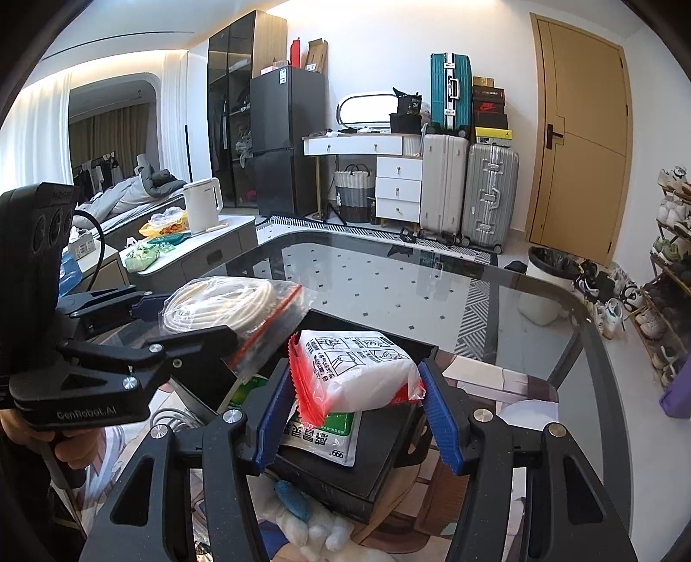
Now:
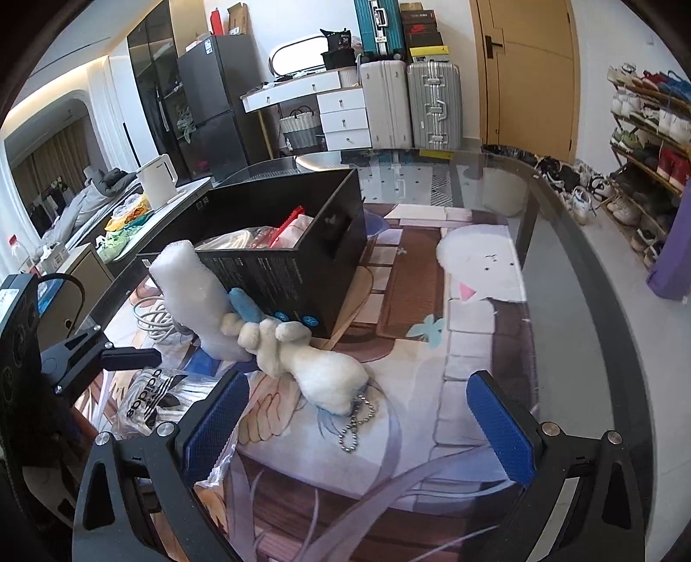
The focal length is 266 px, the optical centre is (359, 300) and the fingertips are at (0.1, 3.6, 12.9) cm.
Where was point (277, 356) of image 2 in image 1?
[320, 553]
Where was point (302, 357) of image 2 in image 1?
[344, 557]
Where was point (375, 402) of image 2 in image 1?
out of view
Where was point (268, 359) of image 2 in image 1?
[312, 552]
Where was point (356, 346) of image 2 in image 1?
[391, 538]
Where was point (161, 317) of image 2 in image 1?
[176, 424]
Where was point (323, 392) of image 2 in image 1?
out of view
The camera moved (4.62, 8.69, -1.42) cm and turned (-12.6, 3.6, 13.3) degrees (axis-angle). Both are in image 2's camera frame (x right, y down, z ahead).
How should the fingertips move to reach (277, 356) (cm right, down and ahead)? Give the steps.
In image 1: (320, 553)
Lens distortion: too large to triangulate
Depth by eye ≈ 13.3 cm
Right of the camera ≈ -4.3 cm
Down from the camera ≈ 3.0 cm
From the fingertips = (right, down, depth) - fingertips = (-4.3, 3.0, 13.3) - (0.1, 3.6, 12.9) = (-4.4, -0.6, 0.4) cm
Would closing now pinch that exact spot? maybe
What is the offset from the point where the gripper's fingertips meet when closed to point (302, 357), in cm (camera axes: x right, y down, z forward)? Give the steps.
In image 1: (344, 557)
Lens distortion: too large to triangulate
Depth by eye ≈ 13.4 cm
Right of the camera = (x - centre x) · depth / focal length = (302 - 359) · 13.4 / 266 = -2.9 cm
Down from the camera = (y - centre y) · depth / focal length = (357 - 300) · 13.4 / 266 = 2.9 cm
From the fingertips = (right, down, depth) - fingertips = (-2.9, 2.9, 13.4) - (0.1, 3.6, 12.9) = (-3.0, -0.7, 0.5) cm
Would closing now pinch that exact spot? maybe
